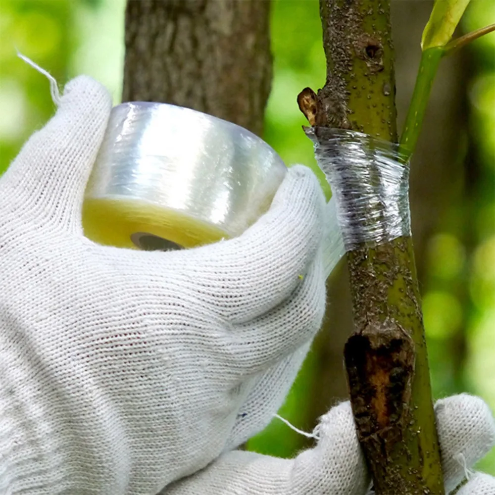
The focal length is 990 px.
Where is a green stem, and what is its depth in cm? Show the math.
Position in the image: (420, 98)
Edge pixels: (405, 155), (435, 47)
Span in the image = √((435 − 405)² + (155 − 47)²) = 112 px
Real span ≈ 4.2 cm
Distance from the camera = focal length × real span / span in the image = 990 × 4.2 / 112 = 37.1 cm
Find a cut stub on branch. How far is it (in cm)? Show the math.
Position in the image: (381, 389)
Edge pixels: (378, 322), (379, 476)
Span in the image = √((379 − 378)² + (476 − 322)²) = 154 px
Real span ≈ 5.5 cm
Distance from the camera = focal length × real span / span in the image = 990 × 5.5 / 154 = 35.4 cm
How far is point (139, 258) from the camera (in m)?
0.386
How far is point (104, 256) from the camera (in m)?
0.383
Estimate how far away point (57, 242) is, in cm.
38.2
